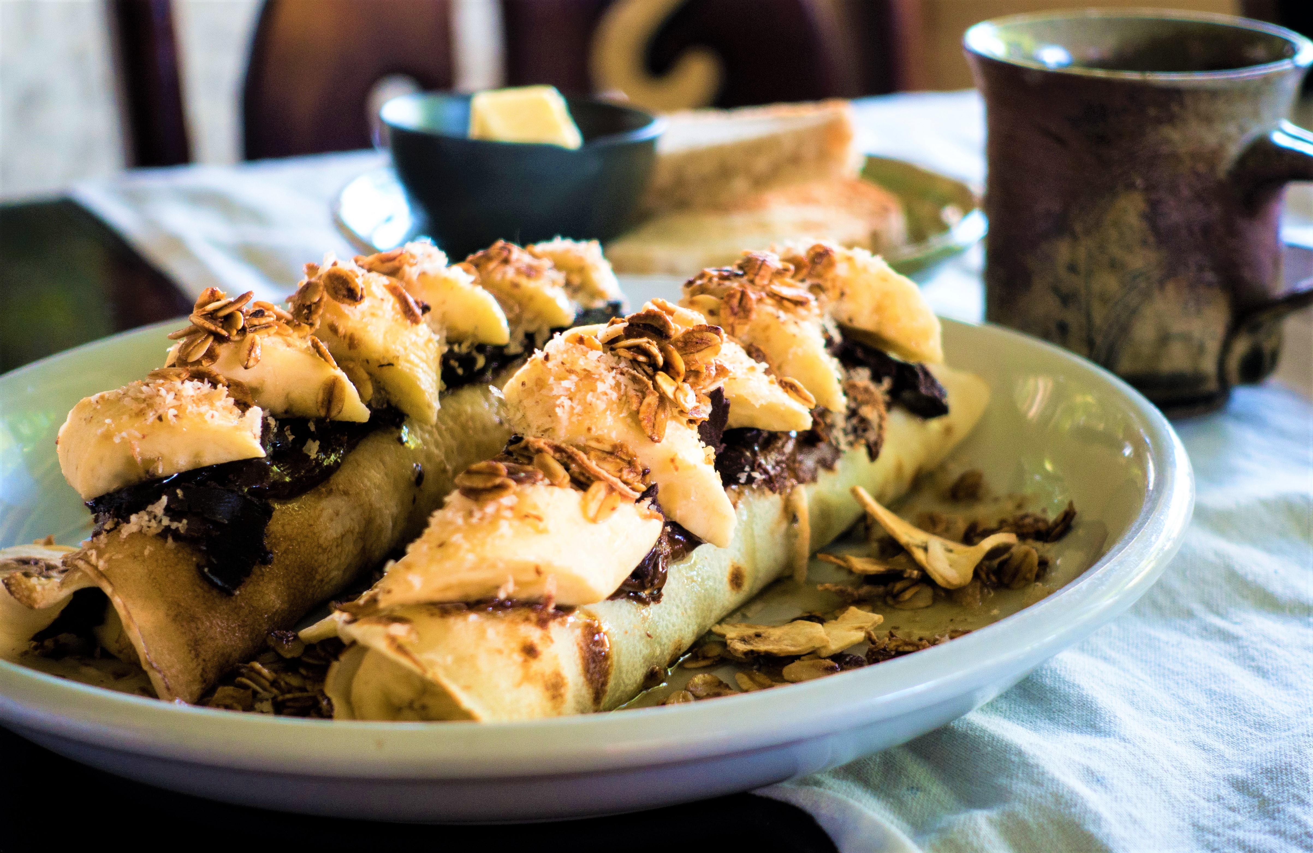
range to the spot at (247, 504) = 38 centimeters
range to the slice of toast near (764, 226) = 63 centimeters
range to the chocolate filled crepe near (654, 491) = 36 centimeters
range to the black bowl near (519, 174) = 57 centimeters
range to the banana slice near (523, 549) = 33 centimeters
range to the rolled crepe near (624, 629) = 36 centimeters
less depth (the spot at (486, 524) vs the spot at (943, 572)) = the spot at (486, 524)
